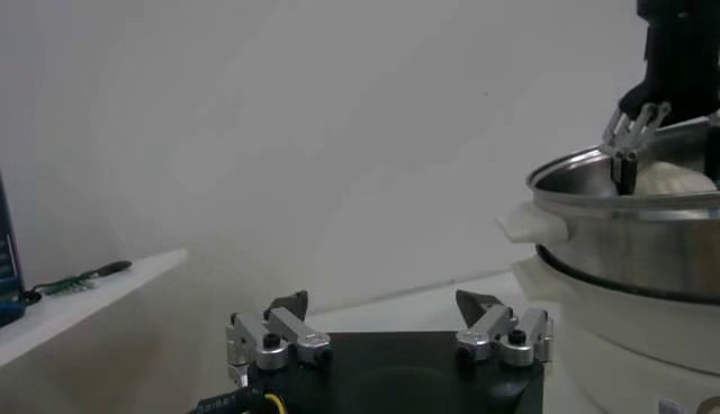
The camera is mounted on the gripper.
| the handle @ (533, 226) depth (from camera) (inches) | 12.4 |
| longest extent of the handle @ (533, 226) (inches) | 2.6 |
